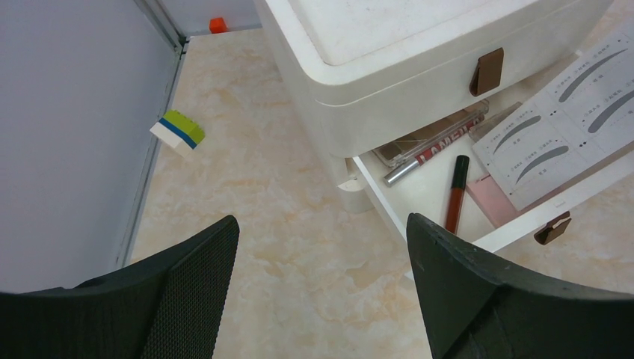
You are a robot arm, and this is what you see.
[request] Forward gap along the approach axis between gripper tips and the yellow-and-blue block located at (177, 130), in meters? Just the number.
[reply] 0.296
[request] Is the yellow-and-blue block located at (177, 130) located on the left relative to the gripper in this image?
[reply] yep
